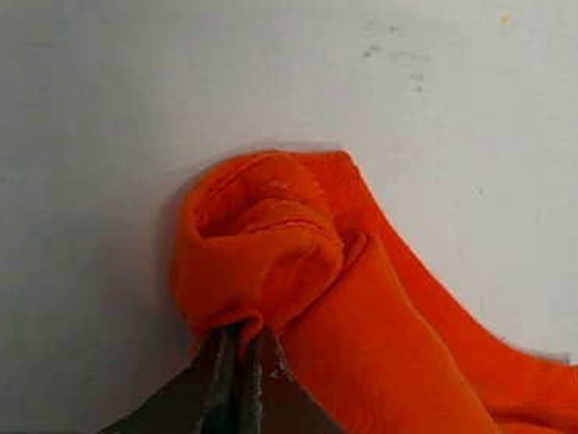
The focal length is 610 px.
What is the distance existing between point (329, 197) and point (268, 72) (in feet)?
0.127

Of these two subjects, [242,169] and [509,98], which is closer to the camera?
[242,169]

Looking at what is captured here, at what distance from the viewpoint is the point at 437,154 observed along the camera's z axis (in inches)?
7.58

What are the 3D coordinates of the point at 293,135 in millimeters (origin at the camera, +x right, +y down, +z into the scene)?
(1, -20, 156)

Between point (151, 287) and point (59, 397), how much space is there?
3.1 cm

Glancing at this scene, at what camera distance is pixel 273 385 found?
100 millimetres

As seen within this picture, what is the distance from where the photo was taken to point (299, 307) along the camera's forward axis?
0.534 feet

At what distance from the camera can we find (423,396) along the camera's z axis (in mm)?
170

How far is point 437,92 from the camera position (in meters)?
0.186

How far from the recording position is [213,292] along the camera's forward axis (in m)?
0.142

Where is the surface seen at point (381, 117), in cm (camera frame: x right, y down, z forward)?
(2.6, -2.8, 17.4)

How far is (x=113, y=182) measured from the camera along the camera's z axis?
12.9 cm

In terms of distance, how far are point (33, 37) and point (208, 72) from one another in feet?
0.125

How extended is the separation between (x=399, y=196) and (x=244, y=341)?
7.8cm

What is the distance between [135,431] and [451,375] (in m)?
0.120

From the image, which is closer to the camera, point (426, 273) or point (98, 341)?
point (98, 341)

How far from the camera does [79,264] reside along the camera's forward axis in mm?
127

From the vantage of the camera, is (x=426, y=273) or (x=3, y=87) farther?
(x=426, y=273)

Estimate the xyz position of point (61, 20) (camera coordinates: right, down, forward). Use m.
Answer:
(-0.043, -0.037, 0.116)

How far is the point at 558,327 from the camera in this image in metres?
0.269

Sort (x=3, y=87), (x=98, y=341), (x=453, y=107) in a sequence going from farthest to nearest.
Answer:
1. (x=453, y=107)
2. (x=98, y=341)
3. (x=3, y=87)

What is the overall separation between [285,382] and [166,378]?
55mm

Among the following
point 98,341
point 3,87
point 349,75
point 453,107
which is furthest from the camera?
point 453,107
